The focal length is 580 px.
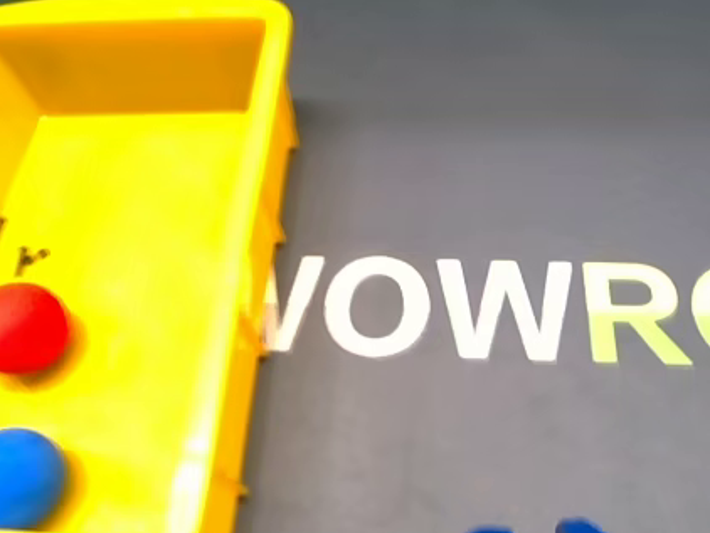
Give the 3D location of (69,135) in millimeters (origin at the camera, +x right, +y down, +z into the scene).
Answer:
(-129, -60, 271)

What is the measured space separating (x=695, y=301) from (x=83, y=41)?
25.8 centimetres

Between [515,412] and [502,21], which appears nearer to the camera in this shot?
[515,412]

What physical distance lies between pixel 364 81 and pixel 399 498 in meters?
0.182

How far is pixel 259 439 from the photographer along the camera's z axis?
20.5cm

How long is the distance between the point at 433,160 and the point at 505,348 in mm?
88

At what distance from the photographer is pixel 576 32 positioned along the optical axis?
27.3 cm

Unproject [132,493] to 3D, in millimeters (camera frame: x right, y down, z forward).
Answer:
(-73, 75, 200)

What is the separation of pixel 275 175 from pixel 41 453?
0.396ft

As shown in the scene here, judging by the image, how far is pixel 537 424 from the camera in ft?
0.645

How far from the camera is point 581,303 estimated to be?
21.4cm

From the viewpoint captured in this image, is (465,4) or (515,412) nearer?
(515,412)

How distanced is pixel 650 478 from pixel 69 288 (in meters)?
0.221

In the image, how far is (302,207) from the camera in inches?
9.66

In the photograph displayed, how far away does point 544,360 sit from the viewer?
206 millimetres

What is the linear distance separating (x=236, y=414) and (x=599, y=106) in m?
0.198

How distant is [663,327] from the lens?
0.207m

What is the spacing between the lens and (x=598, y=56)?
0.265 meters

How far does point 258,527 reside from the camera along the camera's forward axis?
0.633 ft

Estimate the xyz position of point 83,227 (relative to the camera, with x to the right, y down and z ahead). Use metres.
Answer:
(-0.112, -0.016, 0.249)

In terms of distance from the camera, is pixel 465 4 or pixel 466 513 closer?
pixel 466 513
